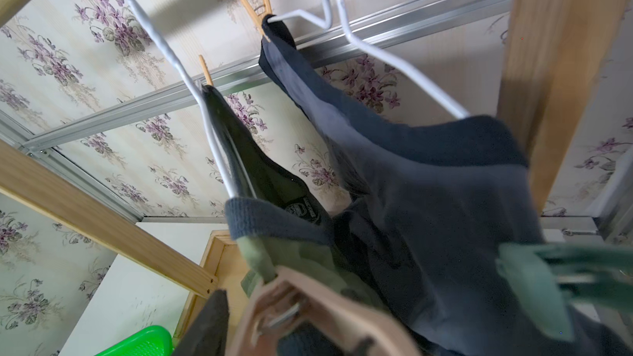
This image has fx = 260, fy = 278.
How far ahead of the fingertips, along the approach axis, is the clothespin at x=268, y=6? Around 9.8 inches
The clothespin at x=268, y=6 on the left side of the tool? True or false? True
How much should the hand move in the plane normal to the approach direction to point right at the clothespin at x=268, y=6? Left: 0.6 inches, then up: 3.8 inches
